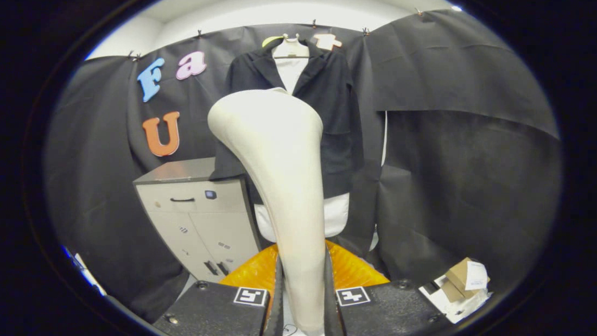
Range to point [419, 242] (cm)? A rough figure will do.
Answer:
63 cm
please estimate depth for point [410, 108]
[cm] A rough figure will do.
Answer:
58 cm
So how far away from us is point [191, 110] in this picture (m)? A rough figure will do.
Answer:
0.63 m
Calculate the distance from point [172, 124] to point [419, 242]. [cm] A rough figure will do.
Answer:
135 cm
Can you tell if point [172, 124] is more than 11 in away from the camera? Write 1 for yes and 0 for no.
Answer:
1
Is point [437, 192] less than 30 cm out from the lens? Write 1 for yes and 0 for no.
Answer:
0
